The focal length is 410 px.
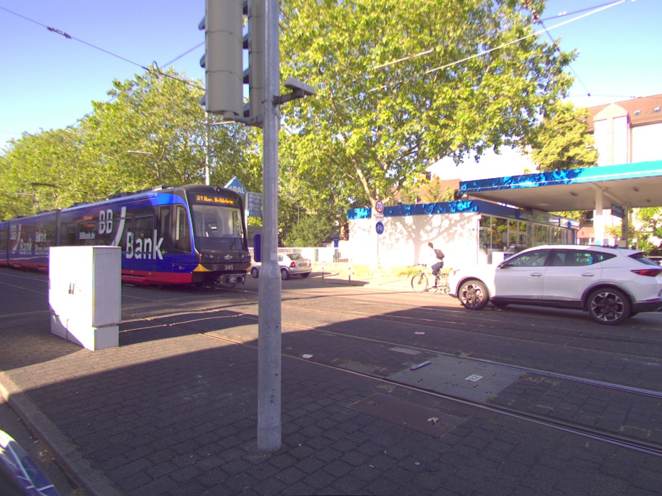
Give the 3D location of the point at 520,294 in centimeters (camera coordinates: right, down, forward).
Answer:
(404, 96, 873)

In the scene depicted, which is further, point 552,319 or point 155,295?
point 155,295

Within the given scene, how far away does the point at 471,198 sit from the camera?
2527 cm

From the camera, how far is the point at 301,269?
22.3 m

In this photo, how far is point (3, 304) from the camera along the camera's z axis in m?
10.7

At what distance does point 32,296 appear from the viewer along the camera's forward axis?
12.5 m

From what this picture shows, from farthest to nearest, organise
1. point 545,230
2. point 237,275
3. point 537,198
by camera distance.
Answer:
point 545,230
point 537,198
point 237,275

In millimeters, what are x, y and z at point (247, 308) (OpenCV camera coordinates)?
(-1910, 1350, 9543)

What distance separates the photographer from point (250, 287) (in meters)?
12.3

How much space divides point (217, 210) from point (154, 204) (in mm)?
2038

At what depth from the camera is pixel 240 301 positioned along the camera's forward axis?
36.8 ft

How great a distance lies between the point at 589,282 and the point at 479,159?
14.7 meters

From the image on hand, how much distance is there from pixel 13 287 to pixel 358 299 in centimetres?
1322

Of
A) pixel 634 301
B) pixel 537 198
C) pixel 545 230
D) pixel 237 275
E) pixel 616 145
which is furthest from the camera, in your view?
pixel 616 145

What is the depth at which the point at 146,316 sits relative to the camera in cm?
864

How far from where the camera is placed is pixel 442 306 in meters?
10.1

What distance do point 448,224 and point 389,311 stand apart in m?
17.0

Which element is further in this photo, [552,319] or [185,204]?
[185,204]

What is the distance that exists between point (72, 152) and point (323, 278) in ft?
103

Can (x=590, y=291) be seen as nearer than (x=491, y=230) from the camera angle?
Yes

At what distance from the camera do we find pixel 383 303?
10.7 meters

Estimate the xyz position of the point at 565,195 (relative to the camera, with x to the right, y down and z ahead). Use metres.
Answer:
(14.41, -3.14, 25.04)

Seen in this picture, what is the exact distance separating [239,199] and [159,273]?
11.0 ft
